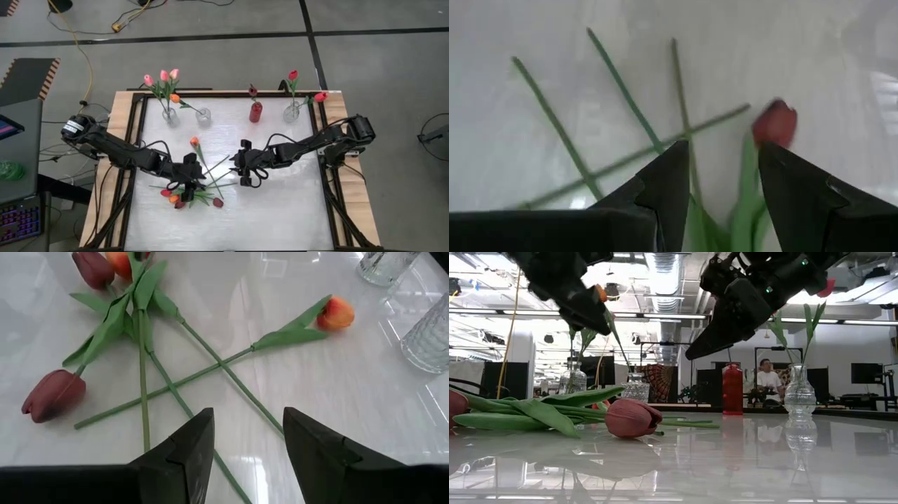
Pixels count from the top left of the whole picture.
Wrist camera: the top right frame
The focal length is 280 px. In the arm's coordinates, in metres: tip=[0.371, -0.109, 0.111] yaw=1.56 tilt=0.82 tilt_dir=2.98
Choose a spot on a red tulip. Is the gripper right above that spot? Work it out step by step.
Red tulip: at (774, 123)
Where the gripper would land: (689, 197)
Gap right in the image ≈ 0.057 m
Gap up in the image ≈ 0.049 m
Image right, in the arm's axes = (cos(yaw), sin(yaw)) = (cos(1.56), sin(1.56)) = (0.011, 1.000)
Image up, in the arm's axes = (-sin(yaw), cos(yaw)) = (-1.000, 0.011)
Move = gap right × image right + gap up × image up = 0.057 × (0.011, 1.000) + 0.049 × (-1.000, 0.011) = (-0.048, 0.058) m
Goal = tip + move = (0.371, -0.109) + (-0.048, 0.058) = (0.323, -0.051) m
Distance to move = √((-0.048)² + 0.058²) = 0.075 m
Lined up (within 0.02 m)? 0.075 ≥ 0.02, so no
